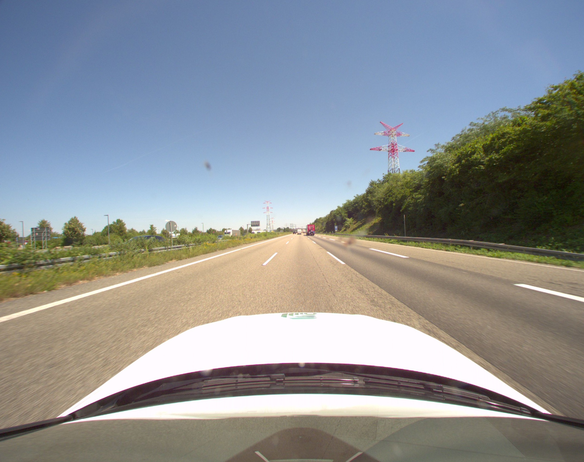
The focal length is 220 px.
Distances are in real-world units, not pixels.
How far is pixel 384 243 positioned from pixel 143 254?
2104 cm

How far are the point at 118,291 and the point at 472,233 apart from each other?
2258 centimetres

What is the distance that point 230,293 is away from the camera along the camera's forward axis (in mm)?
5496

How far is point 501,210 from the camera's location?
15.8 metres

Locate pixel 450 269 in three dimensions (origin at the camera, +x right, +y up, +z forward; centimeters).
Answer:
(568, -143, 804)

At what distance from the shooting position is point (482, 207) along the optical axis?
17.0m

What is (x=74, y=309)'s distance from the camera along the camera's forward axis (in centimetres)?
445

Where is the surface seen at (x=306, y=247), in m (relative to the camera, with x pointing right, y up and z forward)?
(1.05, -1.65, 21.00)

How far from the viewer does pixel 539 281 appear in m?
5.98

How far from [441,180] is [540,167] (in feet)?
30.3

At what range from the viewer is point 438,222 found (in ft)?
74.3

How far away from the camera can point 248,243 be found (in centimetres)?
2946

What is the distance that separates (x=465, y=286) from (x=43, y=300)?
10.3 m

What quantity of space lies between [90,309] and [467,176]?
24.9 meters

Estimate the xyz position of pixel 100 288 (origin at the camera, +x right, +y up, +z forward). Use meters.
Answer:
(-5.57, -1.64, 6.22)

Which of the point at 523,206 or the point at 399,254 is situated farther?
the point at 523,206

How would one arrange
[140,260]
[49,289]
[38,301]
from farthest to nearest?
[140,260], [49,289], [38,301]

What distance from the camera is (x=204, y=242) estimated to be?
18.3 metres

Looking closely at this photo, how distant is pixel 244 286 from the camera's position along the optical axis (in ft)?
20.3

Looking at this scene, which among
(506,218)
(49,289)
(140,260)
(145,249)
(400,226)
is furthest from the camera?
(400,226)

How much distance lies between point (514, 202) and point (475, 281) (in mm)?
14573

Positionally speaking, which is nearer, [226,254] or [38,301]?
[38,301]

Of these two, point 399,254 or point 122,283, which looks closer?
point 122,283
